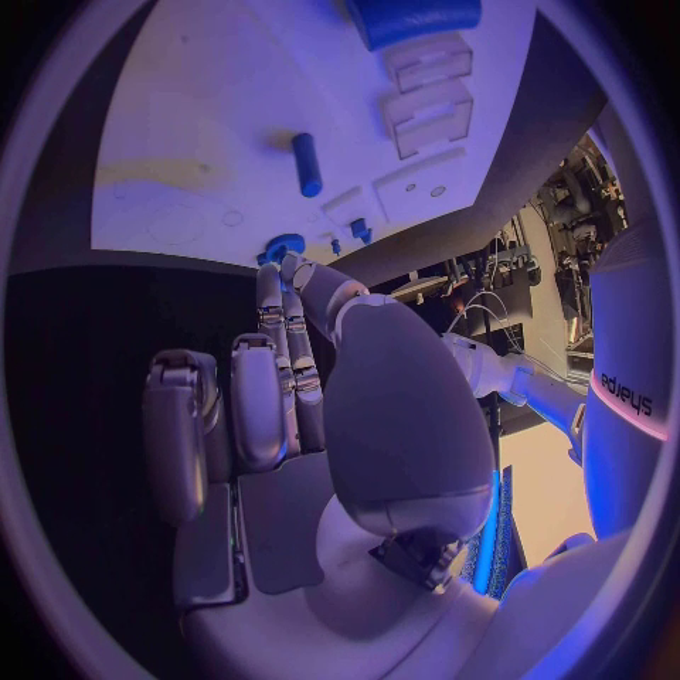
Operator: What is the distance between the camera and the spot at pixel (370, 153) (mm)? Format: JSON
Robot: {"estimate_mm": 145}
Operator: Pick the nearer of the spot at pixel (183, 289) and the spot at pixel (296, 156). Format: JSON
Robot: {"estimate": "spot at pixel (296, 156)"}
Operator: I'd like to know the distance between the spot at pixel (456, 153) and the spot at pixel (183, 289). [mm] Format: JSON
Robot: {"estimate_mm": 369}
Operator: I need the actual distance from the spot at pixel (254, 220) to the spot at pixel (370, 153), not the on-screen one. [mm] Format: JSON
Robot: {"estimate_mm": 137}
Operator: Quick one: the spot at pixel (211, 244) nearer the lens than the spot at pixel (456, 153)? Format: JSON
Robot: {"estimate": false}
